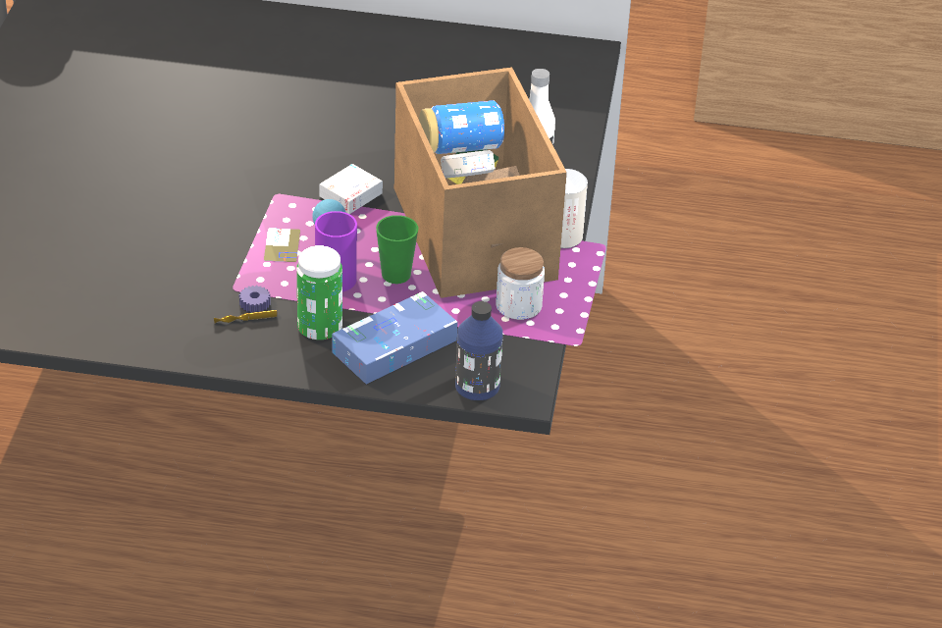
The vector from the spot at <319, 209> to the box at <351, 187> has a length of 0.3 ft.
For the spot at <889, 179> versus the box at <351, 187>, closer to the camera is the box at <351, 187>.
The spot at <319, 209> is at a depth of 12.4 ft.
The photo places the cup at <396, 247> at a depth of 12.0 ft.
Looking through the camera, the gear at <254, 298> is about 12.0 ft away.
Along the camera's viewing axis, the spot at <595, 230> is 15.0 ft out.
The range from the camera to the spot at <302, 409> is 14.4 ft.
